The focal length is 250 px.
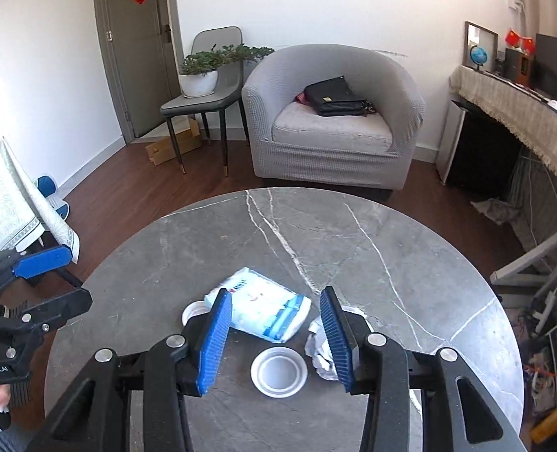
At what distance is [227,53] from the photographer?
108.9 centimetres

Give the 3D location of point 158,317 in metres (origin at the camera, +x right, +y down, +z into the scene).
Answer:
(-0.112, 0.086, 0.204)

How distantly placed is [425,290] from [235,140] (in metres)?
1.711

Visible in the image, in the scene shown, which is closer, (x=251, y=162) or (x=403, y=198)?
(x=403, y=198)

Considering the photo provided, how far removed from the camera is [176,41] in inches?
49.47

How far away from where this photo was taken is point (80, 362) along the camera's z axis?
159 mm

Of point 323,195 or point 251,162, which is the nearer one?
point 323,195

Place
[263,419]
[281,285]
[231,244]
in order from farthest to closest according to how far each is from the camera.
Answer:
[231,244] > [281,285] > [263,419]

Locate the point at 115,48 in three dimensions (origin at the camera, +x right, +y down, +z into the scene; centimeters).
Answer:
(-143.1, -156.9, 142.1)

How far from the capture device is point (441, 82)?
3.455 ft

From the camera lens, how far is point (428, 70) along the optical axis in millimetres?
1038

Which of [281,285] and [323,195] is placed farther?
[323,195]

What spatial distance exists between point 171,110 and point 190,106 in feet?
0.400

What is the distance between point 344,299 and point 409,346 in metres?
0.075

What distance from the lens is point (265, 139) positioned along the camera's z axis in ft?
3.156

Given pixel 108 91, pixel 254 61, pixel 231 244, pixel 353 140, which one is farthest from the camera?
pixel 108 91

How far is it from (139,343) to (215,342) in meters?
0.160

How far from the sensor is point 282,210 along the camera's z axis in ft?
1.005

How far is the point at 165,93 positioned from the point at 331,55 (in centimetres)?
193.2

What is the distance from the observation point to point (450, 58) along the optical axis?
93.2cm

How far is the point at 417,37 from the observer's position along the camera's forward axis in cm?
92.5

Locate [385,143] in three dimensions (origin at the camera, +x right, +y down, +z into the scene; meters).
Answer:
(0.412, -0.315, 0.863)

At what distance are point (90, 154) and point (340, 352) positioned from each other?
234.6cm
